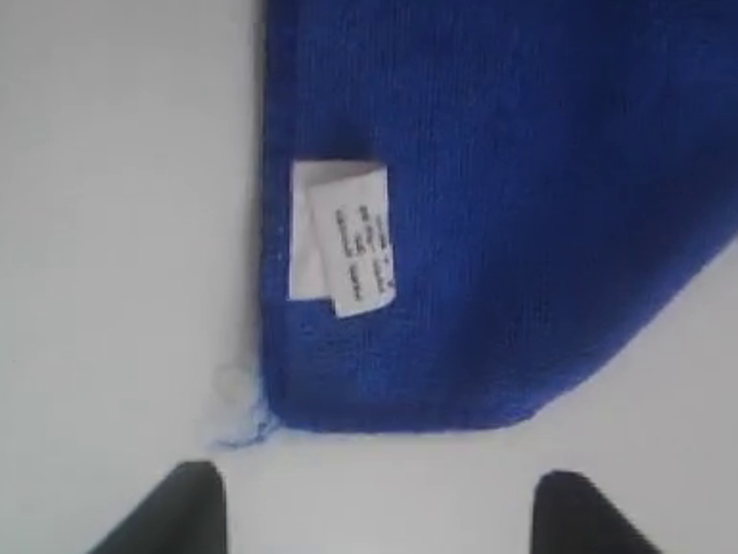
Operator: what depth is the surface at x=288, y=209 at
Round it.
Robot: The depth is 17 cm.
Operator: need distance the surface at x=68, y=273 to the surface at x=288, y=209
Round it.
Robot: Estimated: 4 cm.
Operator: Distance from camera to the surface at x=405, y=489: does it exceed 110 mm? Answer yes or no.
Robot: Yes.
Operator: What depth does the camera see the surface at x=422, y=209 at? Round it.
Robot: The surface at x=422, y=209 sits about 18 cm away.
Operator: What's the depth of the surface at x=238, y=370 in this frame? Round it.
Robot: It's 18 cm away.
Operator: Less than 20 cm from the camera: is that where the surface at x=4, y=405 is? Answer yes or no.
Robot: Yes.
